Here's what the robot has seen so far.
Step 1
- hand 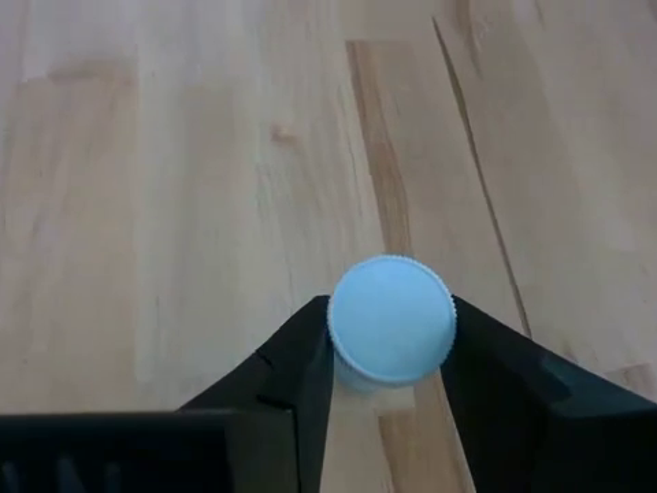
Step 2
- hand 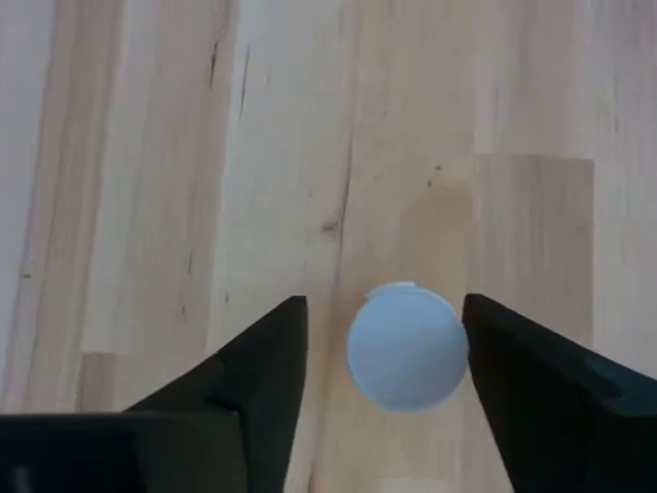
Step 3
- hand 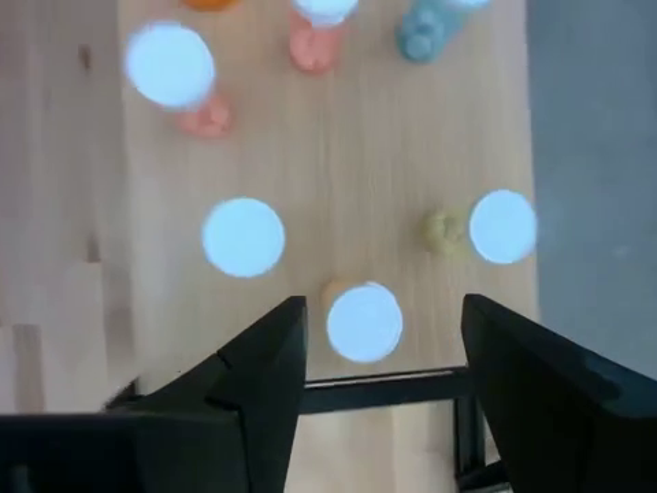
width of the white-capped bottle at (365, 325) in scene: 27 mm.
